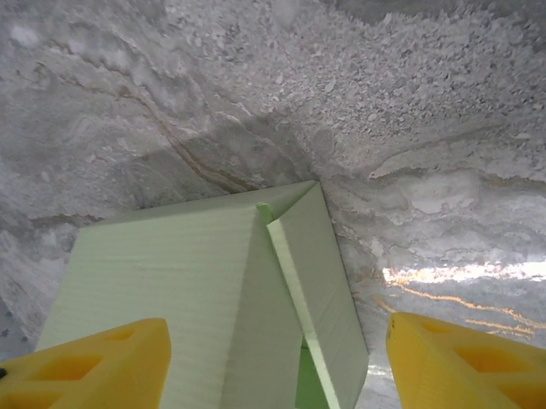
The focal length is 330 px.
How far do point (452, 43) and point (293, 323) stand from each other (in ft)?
0.367

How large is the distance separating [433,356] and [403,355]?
0.057 feet

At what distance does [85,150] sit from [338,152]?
19.1 centimetres

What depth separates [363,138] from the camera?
0.433 feet

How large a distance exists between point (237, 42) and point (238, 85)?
1.8 cm

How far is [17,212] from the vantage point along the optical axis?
1.155 ft

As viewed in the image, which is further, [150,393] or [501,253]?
[501,253]

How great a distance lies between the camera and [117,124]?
20.8 centimetres

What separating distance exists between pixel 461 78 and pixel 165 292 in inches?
5.17

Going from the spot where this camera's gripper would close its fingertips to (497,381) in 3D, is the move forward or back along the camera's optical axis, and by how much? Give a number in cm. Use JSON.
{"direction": "back", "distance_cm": 3.6}

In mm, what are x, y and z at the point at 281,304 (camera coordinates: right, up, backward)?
(3, -37, -124)

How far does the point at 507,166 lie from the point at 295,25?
92mm

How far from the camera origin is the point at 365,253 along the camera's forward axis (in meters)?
0.152

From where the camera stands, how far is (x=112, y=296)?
0.155 metres

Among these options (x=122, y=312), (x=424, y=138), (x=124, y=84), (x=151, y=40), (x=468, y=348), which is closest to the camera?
(x=468, y=348)

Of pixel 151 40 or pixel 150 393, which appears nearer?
pixel 150 393

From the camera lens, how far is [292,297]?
129 millimetres

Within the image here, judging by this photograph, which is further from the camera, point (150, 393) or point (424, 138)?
point (424, 138)

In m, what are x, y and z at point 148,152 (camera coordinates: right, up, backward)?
(-0.077, 0.032, -0.204)

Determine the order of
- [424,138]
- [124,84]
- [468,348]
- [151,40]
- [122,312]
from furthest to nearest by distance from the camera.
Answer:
[124,84]
[151,40]
[122,312]
[424,138]
[468,348]

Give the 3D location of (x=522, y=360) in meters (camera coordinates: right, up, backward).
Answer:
(0.048, -0.030, -0.064)

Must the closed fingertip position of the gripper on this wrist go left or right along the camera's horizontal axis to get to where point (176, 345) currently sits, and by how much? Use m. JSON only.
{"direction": "left", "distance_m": 0.036}

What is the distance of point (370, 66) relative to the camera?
0.120 m

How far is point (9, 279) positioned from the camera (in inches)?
18.27

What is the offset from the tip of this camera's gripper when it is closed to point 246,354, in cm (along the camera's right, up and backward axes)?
(-1.0, -1.3, -1.4)

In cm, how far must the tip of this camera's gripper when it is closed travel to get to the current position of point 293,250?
3.6

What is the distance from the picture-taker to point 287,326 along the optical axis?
12.5 cm
